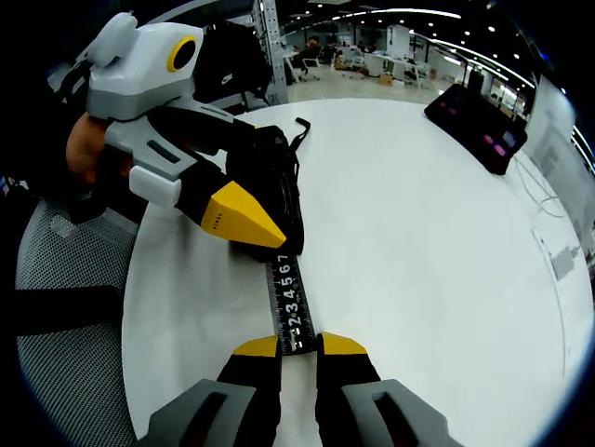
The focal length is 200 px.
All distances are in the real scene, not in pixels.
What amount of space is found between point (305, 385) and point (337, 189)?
0.597ft

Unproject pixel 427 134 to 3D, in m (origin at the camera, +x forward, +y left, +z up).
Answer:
(0.257, -0.225, 0.181)

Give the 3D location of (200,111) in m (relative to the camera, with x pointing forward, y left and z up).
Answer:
(0.134, 0.088, 0.113)

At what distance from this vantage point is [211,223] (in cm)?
10.7

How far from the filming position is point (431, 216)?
0.555 feet

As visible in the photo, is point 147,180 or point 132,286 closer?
point 147,180

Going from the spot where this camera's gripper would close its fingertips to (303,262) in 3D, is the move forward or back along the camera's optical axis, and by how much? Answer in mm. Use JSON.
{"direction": "forward", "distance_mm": 37}

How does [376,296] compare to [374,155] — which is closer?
[376,296]

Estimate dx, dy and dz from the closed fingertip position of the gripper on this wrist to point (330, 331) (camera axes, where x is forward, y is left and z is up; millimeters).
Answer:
(3, -18, -6)

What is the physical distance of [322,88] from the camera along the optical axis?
2348mm

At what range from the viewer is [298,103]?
0.378 m

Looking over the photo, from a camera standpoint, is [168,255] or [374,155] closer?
[168,255]

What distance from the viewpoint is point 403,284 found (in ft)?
0.455

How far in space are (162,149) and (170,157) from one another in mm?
10

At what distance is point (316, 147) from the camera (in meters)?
0.250

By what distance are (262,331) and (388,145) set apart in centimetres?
27.3

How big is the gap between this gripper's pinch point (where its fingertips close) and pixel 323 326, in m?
0.015

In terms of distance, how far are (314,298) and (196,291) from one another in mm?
106

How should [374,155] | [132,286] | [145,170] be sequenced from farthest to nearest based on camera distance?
1. [374,155]
2. [132,286]
3. [145,170]

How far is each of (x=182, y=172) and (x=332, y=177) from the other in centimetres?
16.0

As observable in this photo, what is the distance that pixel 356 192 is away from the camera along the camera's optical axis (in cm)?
19.5

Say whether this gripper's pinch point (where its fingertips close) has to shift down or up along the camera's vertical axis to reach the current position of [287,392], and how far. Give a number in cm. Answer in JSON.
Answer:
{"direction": "down", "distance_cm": 4.6}

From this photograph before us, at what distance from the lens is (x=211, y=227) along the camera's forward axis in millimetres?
109

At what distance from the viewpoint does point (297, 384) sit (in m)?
0.109

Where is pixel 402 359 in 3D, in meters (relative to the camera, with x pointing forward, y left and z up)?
(0.108, -0.074, -0.088)

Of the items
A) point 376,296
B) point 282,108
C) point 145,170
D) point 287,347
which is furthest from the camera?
point 282,108

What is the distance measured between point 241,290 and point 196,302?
45 mm
